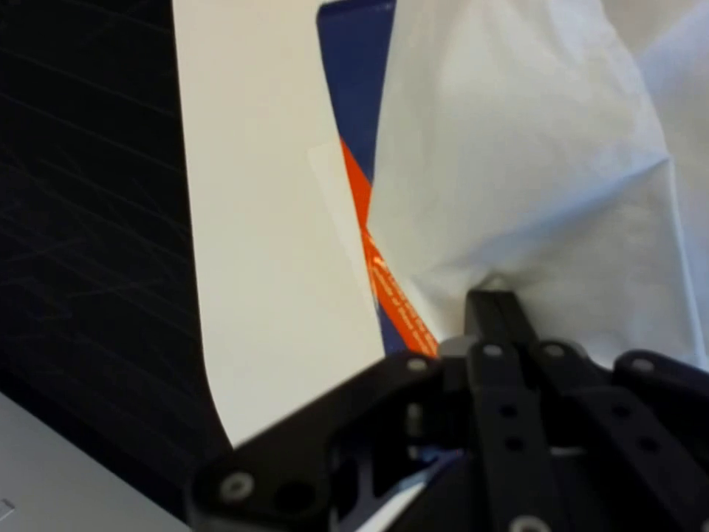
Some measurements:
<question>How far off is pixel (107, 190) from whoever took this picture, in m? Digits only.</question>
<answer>1.8</answer>
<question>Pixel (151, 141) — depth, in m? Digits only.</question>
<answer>1.6</answer>
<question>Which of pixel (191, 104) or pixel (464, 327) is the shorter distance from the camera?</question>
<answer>pixel (464, 327)</answer>
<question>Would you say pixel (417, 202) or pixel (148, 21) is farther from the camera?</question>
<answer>pixel (148, 21)</answer>
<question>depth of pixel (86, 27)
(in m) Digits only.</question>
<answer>1.6</answer>
